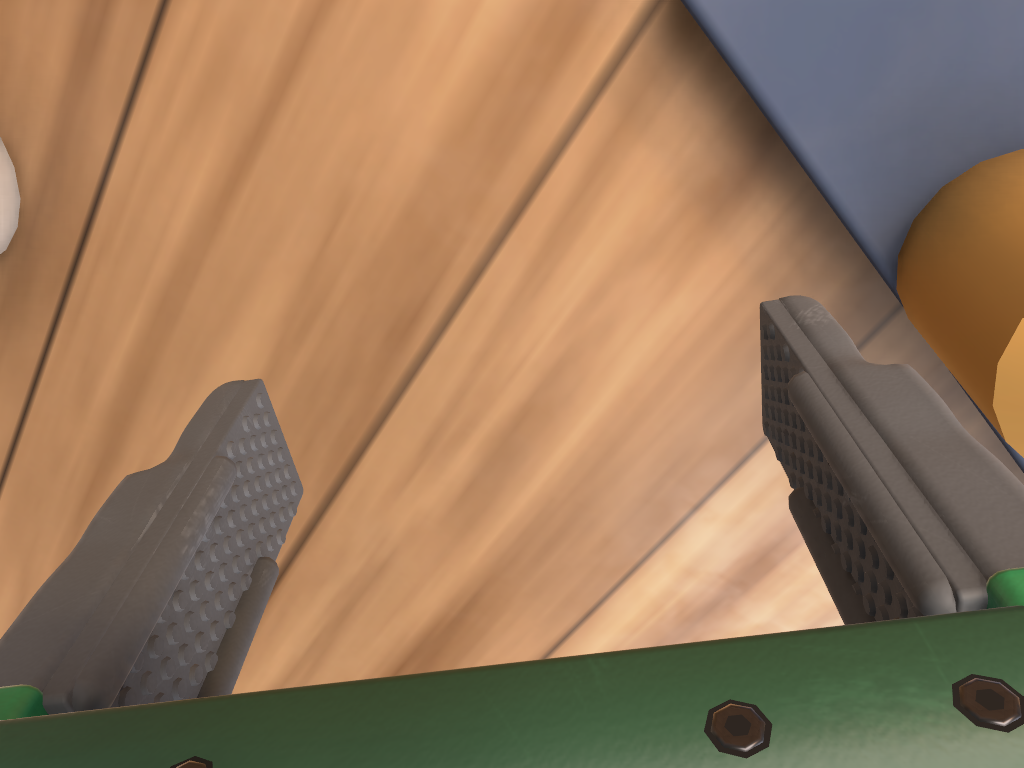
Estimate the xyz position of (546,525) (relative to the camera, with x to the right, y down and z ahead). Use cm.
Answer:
(1.6, 6.6, 36.2)

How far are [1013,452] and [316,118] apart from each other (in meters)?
0.283

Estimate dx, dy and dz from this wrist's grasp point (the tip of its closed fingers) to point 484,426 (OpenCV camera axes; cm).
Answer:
(-1.3, 1.5, 18.5)

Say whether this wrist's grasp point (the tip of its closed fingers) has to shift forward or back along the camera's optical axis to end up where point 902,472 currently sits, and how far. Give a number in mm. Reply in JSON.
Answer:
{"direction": "back", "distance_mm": 59}

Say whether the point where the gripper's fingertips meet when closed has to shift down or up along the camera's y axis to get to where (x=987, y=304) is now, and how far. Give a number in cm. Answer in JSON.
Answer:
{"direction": "up", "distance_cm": 2.4}

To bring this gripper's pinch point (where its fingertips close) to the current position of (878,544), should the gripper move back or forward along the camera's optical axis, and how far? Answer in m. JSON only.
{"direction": "back", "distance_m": 0.064}

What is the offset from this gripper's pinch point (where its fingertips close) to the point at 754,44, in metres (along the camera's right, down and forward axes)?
(0.070, -0.103, 0.075)

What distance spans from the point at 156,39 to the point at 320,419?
16.0 centimetres

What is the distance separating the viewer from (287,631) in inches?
16.42

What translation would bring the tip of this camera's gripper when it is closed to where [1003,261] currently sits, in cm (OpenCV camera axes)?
(12.5, -3.5, 4.6)

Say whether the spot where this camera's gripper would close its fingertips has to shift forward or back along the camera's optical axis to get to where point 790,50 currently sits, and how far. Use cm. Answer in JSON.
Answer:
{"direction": "forward", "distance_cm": 7.4}

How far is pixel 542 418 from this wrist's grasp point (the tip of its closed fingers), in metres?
0.180

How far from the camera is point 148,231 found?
0.309m

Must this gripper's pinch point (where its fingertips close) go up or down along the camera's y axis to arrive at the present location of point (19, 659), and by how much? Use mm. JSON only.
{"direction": "down", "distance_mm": 29}

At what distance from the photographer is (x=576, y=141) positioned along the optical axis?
10.80 inches

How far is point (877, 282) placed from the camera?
0.288 m

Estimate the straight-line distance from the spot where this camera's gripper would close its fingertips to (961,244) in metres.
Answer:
0.148

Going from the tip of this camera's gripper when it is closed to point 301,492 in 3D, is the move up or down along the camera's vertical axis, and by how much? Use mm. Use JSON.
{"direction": "down", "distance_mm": 19}

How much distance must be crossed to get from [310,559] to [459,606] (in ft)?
0.257

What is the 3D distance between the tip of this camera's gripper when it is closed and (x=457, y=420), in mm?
187
